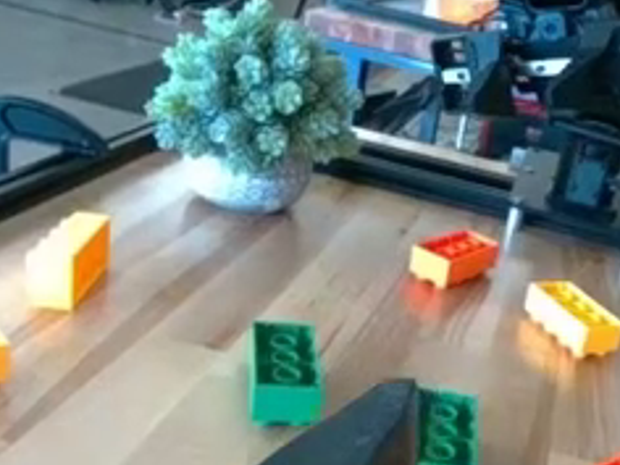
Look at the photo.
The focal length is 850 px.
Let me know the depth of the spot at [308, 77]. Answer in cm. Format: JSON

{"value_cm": 61.9}

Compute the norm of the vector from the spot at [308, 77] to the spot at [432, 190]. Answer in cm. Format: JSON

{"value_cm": 20.2}

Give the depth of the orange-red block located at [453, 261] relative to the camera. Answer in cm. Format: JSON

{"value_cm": 58.7}

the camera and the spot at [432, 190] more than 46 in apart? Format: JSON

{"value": false}

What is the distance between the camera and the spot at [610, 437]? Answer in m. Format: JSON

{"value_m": 0.436}

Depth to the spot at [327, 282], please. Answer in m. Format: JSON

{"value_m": 0.580}

